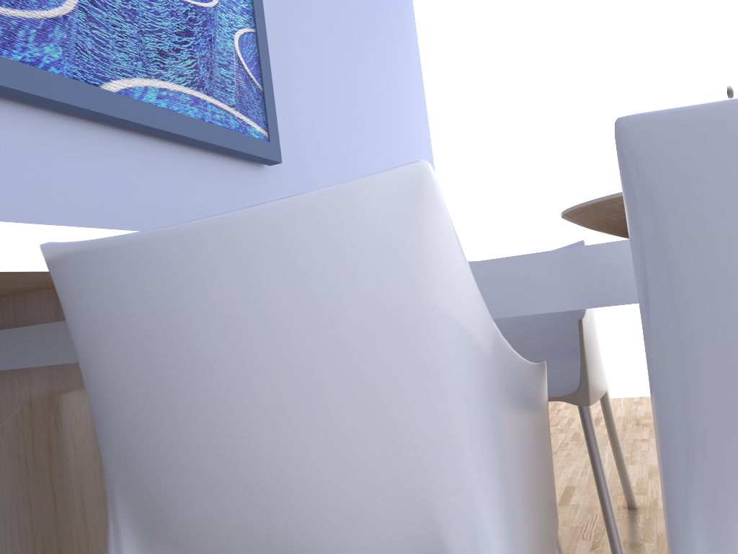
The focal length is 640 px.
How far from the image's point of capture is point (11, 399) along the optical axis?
3.75ft

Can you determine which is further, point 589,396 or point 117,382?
point 589,396

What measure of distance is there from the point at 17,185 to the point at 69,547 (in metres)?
0.72

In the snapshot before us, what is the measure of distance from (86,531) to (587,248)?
3.04 ft

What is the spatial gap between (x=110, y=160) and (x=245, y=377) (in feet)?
4.00

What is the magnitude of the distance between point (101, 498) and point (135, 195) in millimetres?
822

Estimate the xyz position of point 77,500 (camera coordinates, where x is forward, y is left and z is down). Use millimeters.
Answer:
(1078, 492, 376)

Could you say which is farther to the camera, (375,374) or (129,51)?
(129,51)

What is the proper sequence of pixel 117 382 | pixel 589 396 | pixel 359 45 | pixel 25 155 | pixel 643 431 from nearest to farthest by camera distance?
1. pixel 117 382
2. pixel 25 155
3. pixel 589 396
4. pixel 643 431
5. pixel 359 45

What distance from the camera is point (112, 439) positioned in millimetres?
644

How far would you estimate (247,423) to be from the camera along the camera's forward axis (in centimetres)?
54

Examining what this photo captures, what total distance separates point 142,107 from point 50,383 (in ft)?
2.54

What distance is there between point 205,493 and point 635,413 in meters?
2.93

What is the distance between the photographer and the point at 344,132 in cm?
282

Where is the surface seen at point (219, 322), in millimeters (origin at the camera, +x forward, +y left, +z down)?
(526, 123, 37)

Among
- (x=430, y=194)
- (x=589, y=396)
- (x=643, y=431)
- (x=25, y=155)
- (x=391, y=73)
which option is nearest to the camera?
(x=430, y=194)

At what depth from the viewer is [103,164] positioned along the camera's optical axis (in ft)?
5.05

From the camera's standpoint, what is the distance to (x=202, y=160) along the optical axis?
6.19 feet

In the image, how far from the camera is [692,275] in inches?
16.8

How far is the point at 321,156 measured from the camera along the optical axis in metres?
2.59

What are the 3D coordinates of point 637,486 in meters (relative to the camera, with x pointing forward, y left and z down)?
(2.04, -0.86, 0.67)

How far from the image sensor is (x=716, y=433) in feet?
1.43

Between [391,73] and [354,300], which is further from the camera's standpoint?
[391,73]
